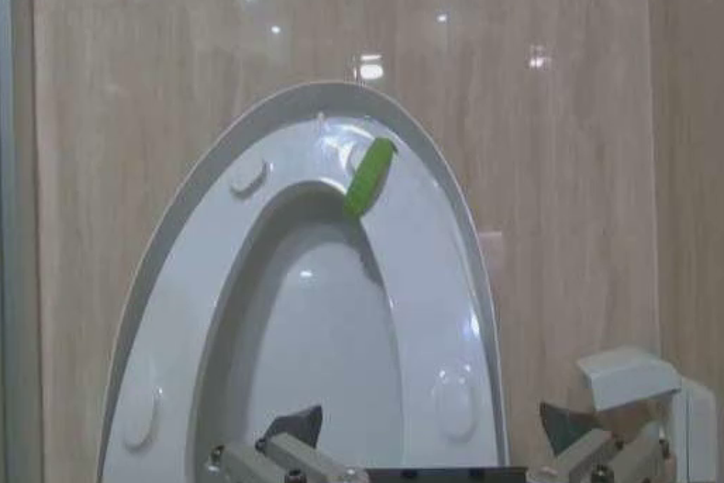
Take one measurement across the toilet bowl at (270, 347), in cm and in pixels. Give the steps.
Physical size ≈ 37.1 cm
Edges: (116, 347), (496, 347)
Size in pixels = 496 − 116 = 380 px
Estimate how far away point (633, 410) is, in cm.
66.6
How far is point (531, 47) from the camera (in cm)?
73.6
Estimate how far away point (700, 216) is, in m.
0.600
